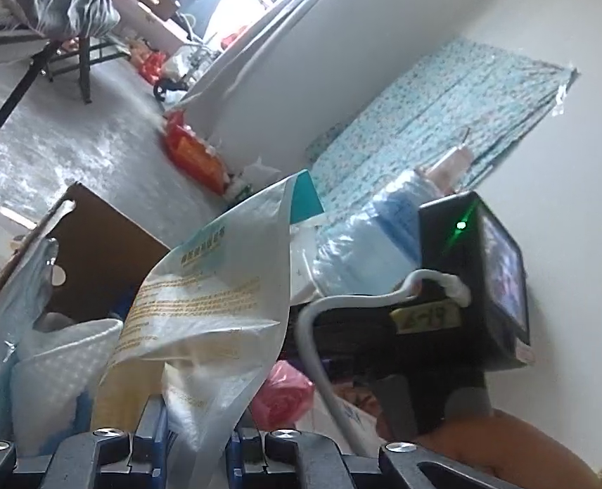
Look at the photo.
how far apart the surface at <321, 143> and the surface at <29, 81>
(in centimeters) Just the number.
163
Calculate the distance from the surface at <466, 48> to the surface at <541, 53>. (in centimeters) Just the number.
56
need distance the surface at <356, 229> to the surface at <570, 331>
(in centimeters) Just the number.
62
